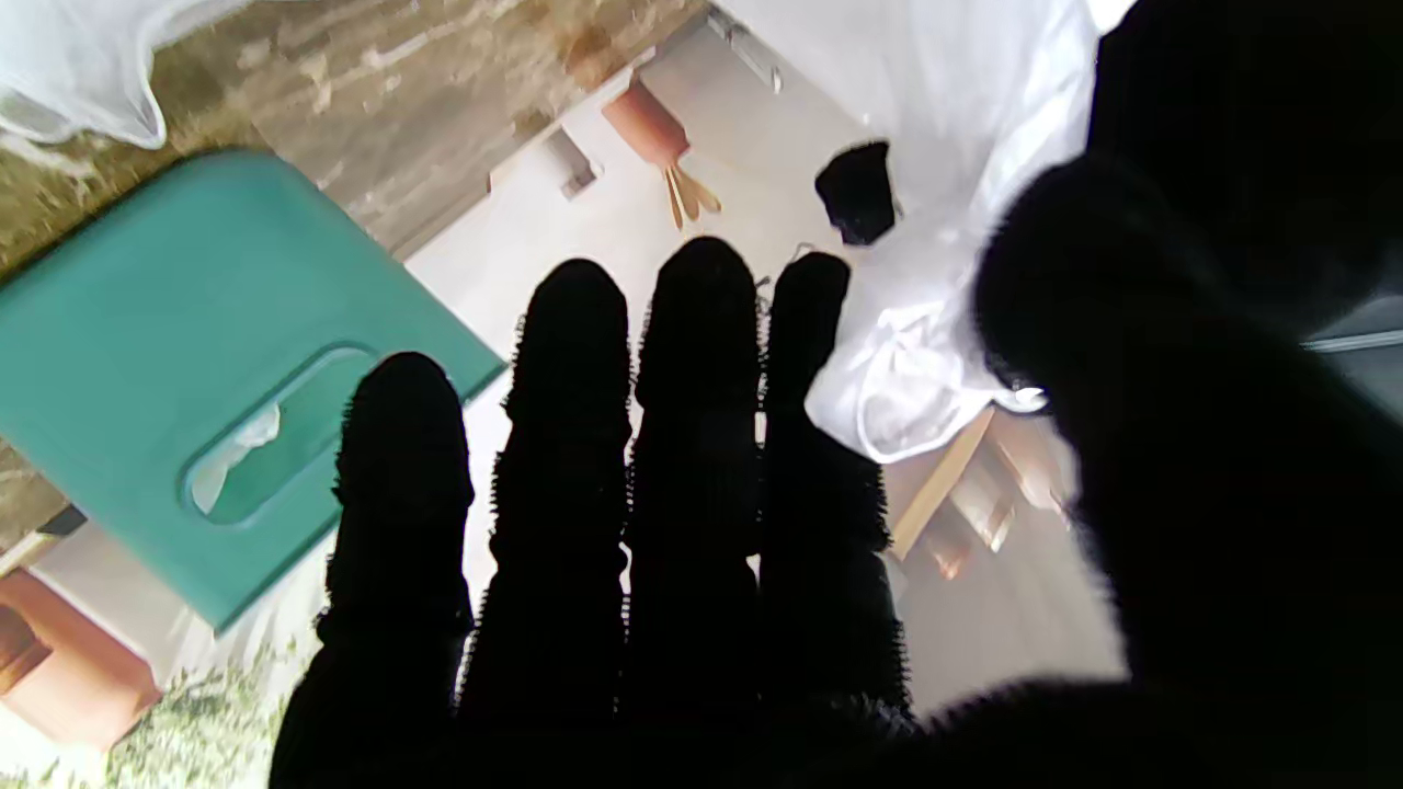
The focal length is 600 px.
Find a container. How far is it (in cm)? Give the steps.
Location: (164, 330)
Opposite edges: (83, 511), (352, 221)
Size in the image = √((352 - 83)² + (511 - 221)²) = 396 px
Actual size ≈ 14.9 cm
Depth = focal length × actual size / size in the image = 600 × 14.9 / 396 = 22.6 cm
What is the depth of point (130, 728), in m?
0.486
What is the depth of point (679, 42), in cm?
73.6
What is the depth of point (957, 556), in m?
0.812
